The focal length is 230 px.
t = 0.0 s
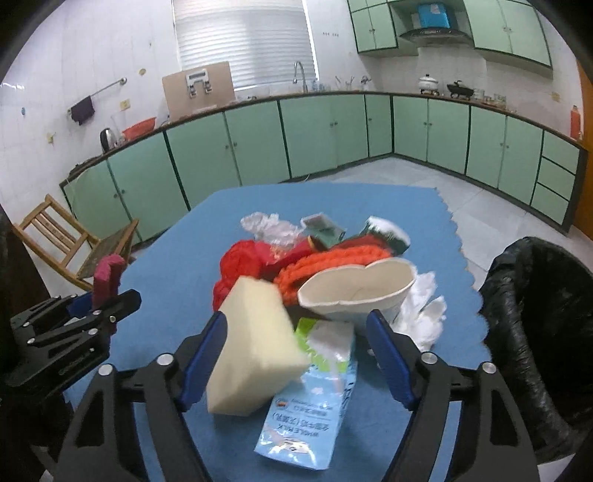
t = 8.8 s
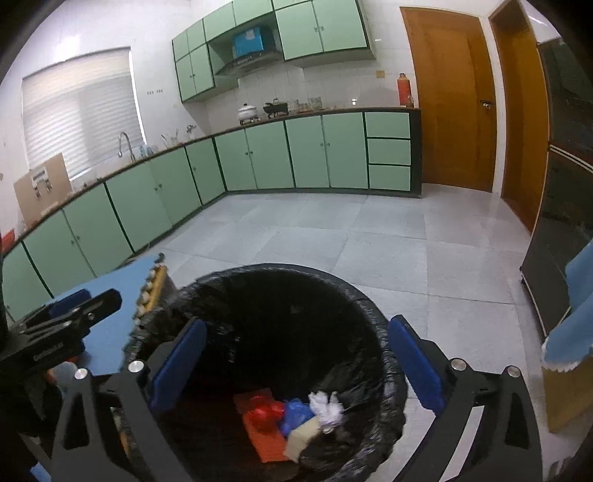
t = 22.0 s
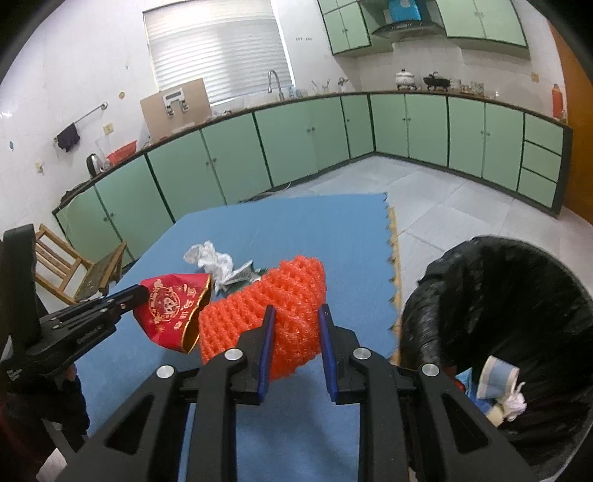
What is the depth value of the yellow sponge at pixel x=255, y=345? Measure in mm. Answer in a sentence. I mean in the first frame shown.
The yellow sponge at pixel x=255, y=345 appears at a camera distance of 122 mm.
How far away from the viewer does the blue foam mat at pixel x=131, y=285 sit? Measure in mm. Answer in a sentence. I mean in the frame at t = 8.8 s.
From the lens, the blue foam mat at pixel x=131, y=285 is about 390 mm away.
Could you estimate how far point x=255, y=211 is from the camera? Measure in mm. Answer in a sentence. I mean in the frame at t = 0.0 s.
Point x=255, y=211 appears at a camera distance of 439 mm.
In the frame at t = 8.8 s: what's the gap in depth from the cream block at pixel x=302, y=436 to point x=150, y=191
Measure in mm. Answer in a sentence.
The difference in camera distance, point x=150, y=191 minus the cream block at pixel x=302, y=436, is 1421 mm.
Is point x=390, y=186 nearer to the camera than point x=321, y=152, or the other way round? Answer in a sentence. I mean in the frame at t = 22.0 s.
Between point x=321, y=152 and point x=390, y=186, the one more in the foreground is point x=390, y=186.
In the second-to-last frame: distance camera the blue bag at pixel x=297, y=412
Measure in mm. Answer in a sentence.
Along the camera's viewing axis, the blue bag at pixel x=297, y=412 is 346 mm out.
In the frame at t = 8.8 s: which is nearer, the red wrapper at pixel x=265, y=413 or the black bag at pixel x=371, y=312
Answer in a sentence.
Of the red wrapper at pixel x=265, y=413 and the black bag at pixel x=371, y=312, nearest the camera position is the black bag.
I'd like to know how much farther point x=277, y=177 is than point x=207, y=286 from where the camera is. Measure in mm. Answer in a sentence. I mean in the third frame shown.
The additional distance from the camera to point x=277, y=177, beyond point x=207, y=286, is 1665 mm.
